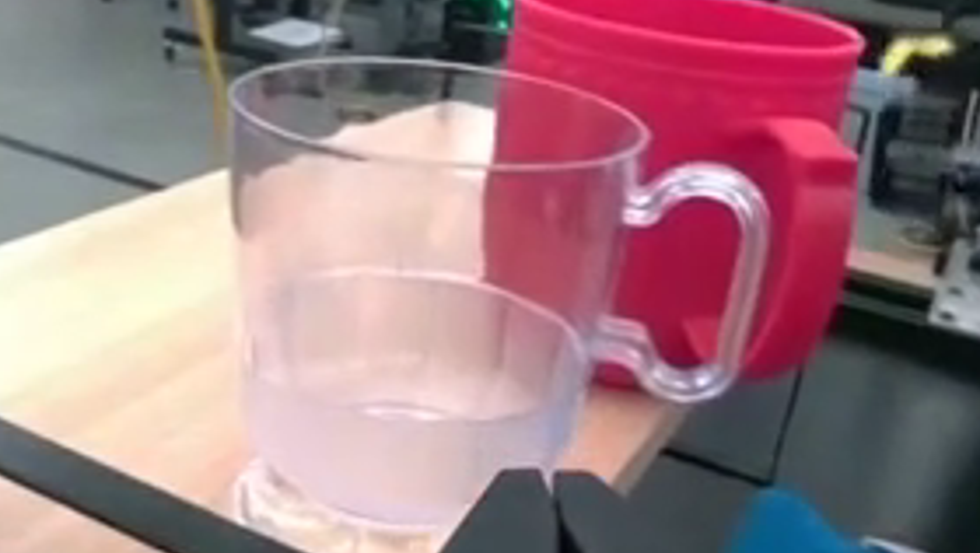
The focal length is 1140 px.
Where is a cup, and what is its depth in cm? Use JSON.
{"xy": [425, 341], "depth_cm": 18.2}
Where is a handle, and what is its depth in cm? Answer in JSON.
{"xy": [691, 386], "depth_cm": 21.1}
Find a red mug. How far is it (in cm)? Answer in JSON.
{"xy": [722, 64], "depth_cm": 24.2}
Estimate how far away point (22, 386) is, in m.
0.264
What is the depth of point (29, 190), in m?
3.149
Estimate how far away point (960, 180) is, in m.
0.529
